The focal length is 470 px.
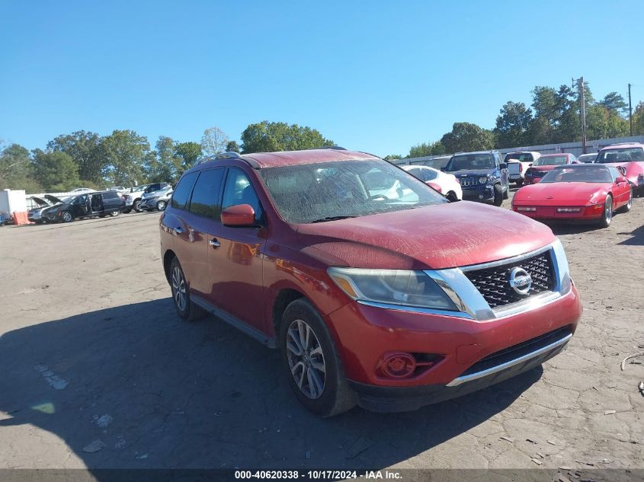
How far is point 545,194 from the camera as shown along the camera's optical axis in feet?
33.4

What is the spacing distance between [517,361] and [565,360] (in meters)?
1.30

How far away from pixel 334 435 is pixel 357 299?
97 cm

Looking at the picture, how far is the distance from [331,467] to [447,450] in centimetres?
70

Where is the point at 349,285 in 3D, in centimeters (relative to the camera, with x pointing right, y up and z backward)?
(16, -27, -283)

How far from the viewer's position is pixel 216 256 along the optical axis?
4.49 meters

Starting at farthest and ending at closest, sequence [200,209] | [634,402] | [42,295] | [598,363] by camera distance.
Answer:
1. [42,295]
2. [200,209]
3. [598,363]
4. [634,402]

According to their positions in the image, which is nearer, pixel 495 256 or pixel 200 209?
pixel 495 256

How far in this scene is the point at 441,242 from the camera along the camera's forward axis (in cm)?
295

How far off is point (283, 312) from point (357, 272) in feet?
3.11

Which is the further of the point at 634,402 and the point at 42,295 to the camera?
the point at 42,295

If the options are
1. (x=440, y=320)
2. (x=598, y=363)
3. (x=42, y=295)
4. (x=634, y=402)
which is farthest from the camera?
(x=42, y=295)

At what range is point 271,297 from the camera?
3.55 m

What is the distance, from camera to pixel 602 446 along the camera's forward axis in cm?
272

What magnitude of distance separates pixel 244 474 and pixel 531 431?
69.5 inches

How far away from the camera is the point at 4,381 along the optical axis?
14.7ft

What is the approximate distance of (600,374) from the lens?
3.57 meters

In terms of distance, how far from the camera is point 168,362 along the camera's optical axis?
4.58 m

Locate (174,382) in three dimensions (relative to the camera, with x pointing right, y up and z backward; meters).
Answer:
(-1.28, -1.23, -4.11)

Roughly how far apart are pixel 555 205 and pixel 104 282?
9041mm

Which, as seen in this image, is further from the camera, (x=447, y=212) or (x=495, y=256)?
(x=447, y=212)

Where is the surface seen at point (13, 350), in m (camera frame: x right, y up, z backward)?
(-3.51, -1.25, -5.38)

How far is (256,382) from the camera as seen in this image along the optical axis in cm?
395
